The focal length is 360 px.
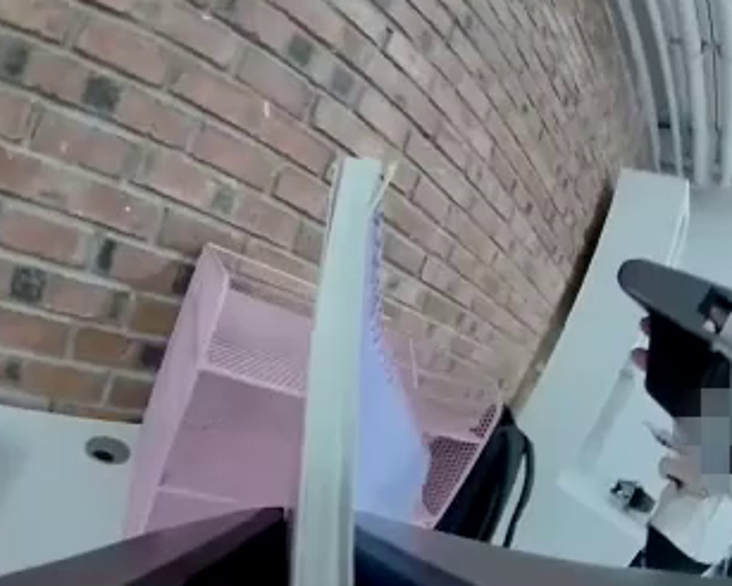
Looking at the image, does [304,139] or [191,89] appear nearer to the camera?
[191,89]

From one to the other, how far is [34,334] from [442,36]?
0.789 meters

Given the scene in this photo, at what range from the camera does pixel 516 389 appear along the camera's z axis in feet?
4.399

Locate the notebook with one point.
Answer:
[335,437]

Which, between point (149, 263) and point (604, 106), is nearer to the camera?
point (149, 263)

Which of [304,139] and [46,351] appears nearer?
[46,351]

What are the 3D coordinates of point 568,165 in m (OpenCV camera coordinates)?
(0.634, -0.399, 1.061)

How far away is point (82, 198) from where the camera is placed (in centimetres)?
32.2

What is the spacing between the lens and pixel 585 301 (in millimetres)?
1243

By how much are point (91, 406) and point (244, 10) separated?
0.557 metres

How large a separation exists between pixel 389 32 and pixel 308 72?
175 millimetres

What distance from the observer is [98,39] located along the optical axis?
0.284m

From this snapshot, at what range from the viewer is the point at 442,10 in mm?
579

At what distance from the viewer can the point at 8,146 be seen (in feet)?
0.831

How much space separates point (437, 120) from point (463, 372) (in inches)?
25.96

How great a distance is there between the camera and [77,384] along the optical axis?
1.182ft

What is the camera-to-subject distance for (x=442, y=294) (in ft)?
2.650

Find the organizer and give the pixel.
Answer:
[225,413]

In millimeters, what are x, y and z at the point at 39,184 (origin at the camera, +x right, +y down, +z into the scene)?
(-342, -128, 286)
